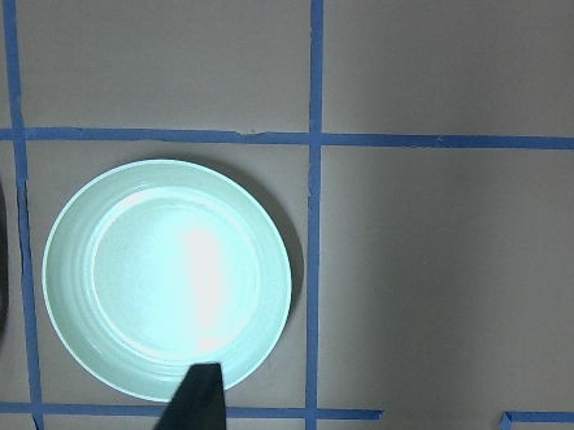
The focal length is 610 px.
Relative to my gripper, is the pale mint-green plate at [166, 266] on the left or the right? left
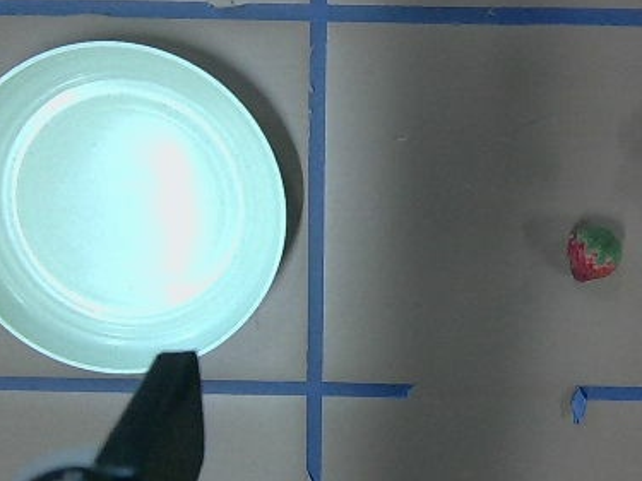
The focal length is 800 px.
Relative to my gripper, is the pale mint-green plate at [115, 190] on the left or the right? left
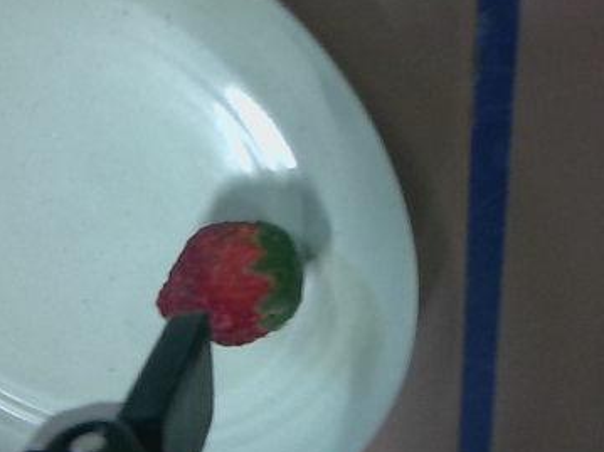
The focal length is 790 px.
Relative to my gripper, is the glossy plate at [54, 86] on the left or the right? left
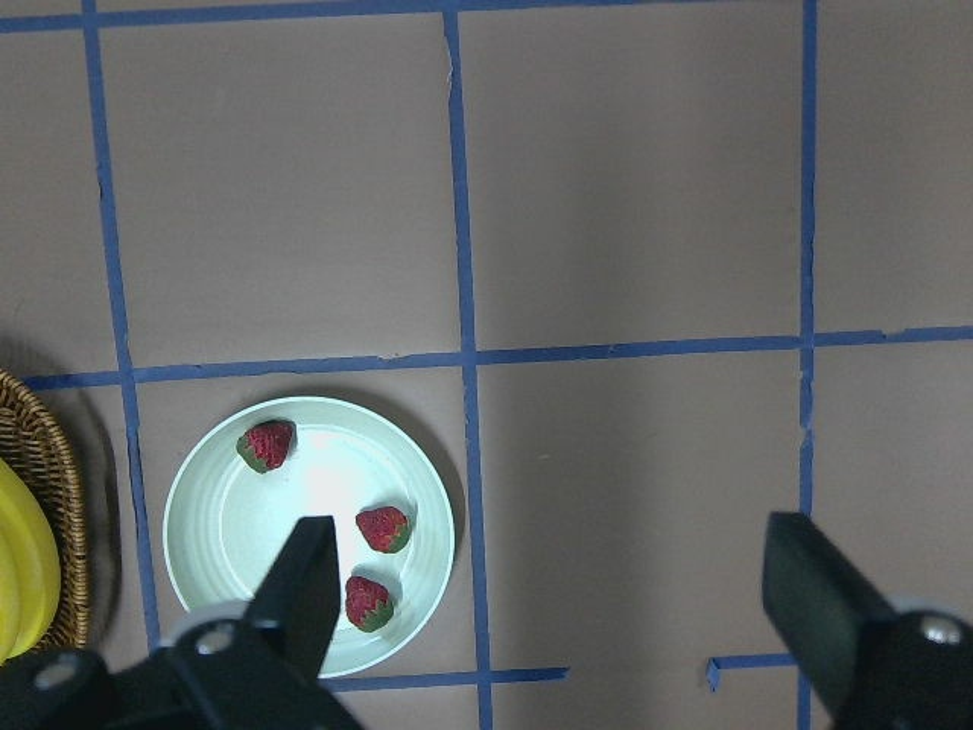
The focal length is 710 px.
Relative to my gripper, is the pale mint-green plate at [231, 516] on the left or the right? left
